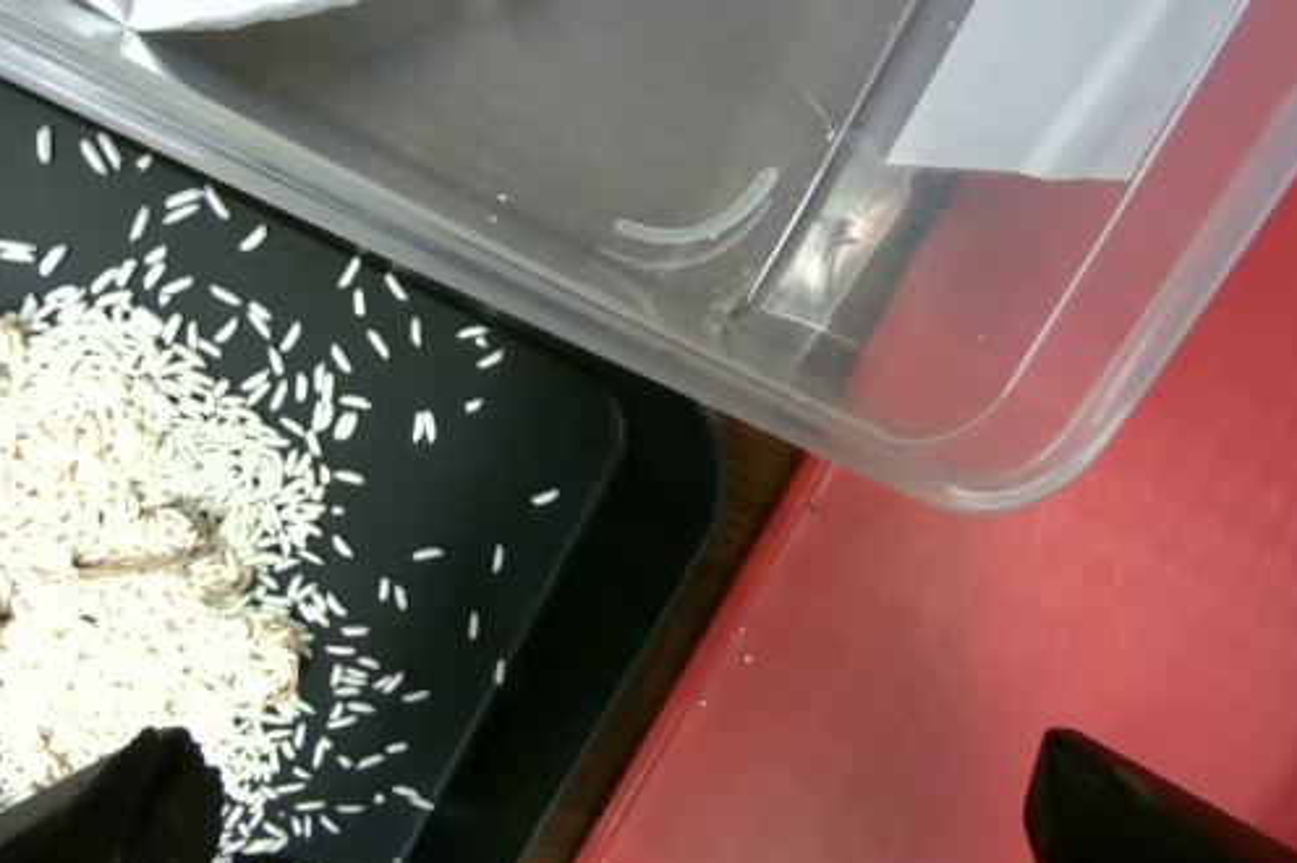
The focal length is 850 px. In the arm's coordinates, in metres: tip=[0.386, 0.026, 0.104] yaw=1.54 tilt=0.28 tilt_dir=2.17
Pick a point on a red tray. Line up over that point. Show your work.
Red tray: pixel (1201, 613)
Going straight down, the gripper lands at: (510, 483)
Error right in the image: about 0.219 m
Error up in the image: about -0.057 m
Image right, in the arm's axes = (cos(yaw), sin(yaw)) = (cos(1.54), sin(1.54)) = (0.031, 1.000)
Image up, in the arm's axes = (-sin(yaw), cos(yaw)) = (-1.000, 0.031)
Move = error right * image right + error up * image up = 0.219 * (0.031, 1.000) + (-0.057) * (-1.000, 0.031) = (0.064, 0.217) m
Target = tip + move = (0.386, 0.026) + (0.064, 0.217) = (0.450, 0.243) m
Distance to move = sqrt(0.064^2 + 0.217^2) = 0.226 m
Lined up before moving (within 0.02 m)? 0.226 >= 0.02, so no
